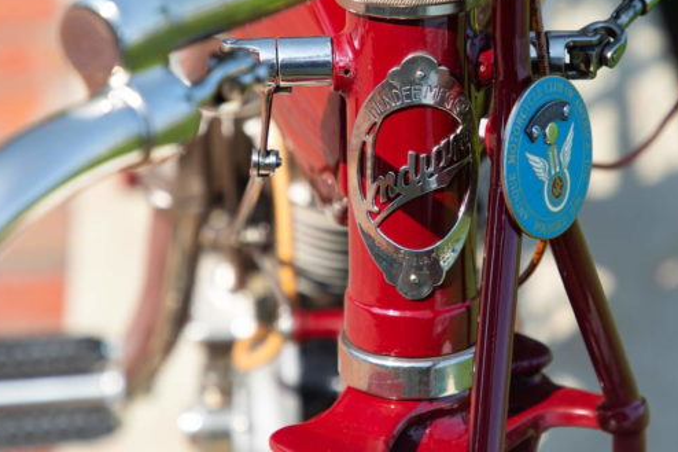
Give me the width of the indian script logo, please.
Close to 1.7 inches.
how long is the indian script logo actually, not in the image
close to 3.3 inches
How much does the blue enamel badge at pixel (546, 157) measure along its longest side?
It's about 2.2 inches long.
